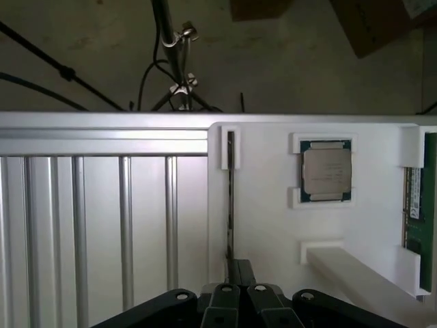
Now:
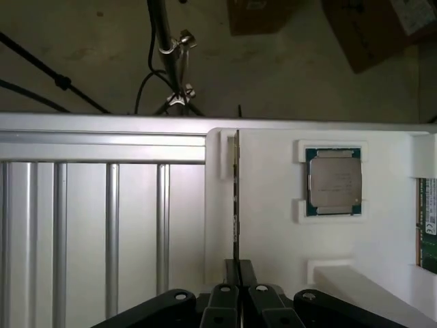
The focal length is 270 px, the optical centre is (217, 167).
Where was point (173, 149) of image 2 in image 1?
[178, 143]
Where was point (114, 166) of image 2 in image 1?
[126, 159]
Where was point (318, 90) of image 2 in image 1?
[320, 76]
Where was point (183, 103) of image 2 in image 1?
[186, 92]
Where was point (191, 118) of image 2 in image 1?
[194, 113]
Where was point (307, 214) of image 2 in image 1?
[301, 201]
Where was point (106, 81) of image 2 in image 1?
[109, 70]
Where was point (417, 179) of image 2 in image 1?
[404, 168]
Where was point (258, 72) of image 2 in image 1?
[260, 58]
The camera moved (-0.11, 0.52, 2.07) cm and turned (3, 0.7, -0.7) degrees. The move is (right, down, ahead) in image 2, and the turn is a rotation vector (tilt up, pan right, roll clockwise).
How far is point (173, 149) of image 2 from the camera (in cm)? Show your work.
Same point in image 1: (178, 143)
Lens distortion: small
Corrected for the turn = (178, 143) rotated by (-3, -0.7, 0.7) degrees = (175, 157)
Disparity in y = 157 − 149 = 8 px, too small to triangulate
Depth ≈ 21.5 cm
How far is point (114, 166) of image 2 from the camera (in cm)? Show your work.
Same point in image 1: (126, 159)
Lens distortion: small
Corrected for the turn = (126, 159) rotated by (-3, -0.7, 0.7) degrees = (122, 172)
Disparity in x = 122 − 114 = 8 px, too small to triangulate
Depth ≈ 21.2 cm
